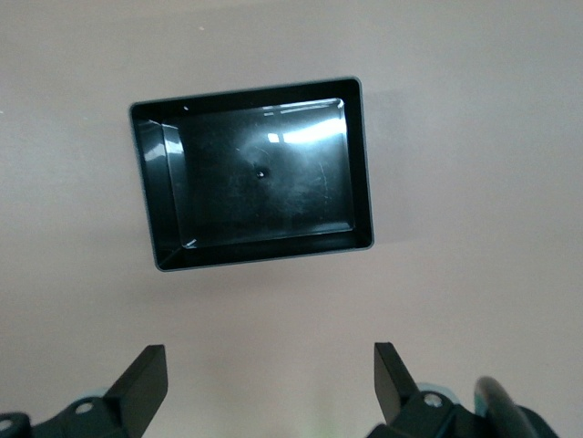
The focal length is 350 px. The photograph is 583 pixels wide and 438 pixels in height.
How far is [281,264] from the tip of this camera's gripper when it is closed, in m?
0.460

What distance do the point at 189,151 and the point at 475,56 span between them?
495 mm

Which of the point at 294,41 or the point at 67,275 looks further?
the point at 67,275

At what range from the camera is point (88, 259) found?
0.626 m

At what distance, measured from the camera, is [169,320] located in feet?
2.102

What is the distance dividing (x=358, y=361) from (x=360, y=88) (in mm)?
472

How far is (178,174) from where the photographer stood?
603 millimetres

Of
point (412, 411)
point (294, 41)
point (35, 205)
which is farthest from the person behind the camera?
point (35, 205)

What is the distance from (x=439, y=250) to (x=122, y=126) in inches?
23.01

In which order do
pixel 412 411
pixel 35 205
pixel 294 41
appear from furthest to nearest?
pixel 35 205, pixel 294 41, pixel 412 411

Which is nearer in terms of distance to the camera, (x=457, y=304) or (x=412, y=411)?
(x=412, y=411)

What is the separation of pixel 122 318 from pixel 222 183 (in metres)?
0.312

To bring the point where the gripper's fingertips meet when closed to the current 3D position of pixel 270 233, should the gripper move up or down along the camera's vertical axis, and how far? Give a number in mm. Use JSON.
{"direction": "up", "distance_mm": 38}

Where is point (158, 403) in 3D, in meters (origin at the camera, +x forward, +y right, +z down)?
(0.139, -0.054, 0.073)

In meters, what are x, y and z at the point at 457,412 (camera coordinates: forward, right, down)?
(0.100, 0.047, 0.055)

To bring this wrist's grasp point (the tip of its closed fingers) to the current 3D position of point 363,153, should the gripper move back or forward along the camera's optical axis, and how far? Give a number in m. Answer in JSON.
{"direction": "forward", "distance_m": 0.365}

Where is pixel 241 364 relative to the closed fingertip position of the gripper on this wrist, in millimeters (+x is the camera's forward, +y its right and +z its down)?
(487, -85, 207)

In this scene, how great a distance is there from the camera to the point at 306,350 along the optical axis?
2.118ft

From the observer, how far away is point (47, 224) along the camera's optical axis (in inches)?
24.28

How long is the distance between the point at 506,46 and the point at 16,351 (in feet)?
3.323

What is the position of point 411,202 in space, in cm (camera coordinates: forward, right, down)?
(60.3, 20.1, -3.1)

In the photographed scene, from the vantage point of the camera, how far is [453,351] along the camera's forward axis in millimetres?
642

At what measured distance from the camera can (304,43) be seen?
567 mm

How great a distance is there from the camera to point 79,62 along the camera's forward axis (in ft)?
1.889

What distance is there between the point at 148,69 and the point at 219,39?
128 millimetres

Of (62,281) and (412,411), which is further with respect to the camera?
(62,281)

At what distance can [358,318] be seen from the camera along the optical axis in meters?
0.635
